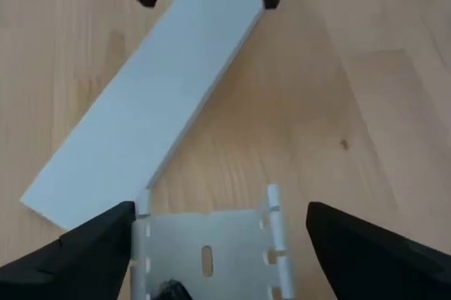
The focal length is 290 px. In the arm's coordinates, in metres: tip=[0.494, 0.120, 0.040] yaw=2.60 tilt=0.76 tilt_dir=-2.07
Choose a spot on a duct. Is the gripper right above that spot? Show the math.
Duct: pixel (207, 260)
Going straight down, the gripper lands at: (224, 229)
Offset right in the image ≈ -0.008 m
Offset up in the image ≈ -0.014 m
Image right, in the arm's axes = (cos(yaw), sin(yaw)) = (cos(2.60), sin(2.60)) = (-0.857, 0.516)
Image up, in the arm's axes = (-sin(yaw), cos(yaw)) = (-0.516, -0.857)
Move = offset right × image right + offset up × image up = -0.008 × (-0.857, 0.516) + (-0.014) × (-0.516, -0.857) = (0.014, 0.008) m
Target = tip + move = (0.494, 0.120) + (0.014, 0.008) = (0.508, 0.128) m
Length of the move = √(0.014² + 0.008²) = 0.016 m
Lined up (within 0.02 m)? 0.016 < 0.02, so yes
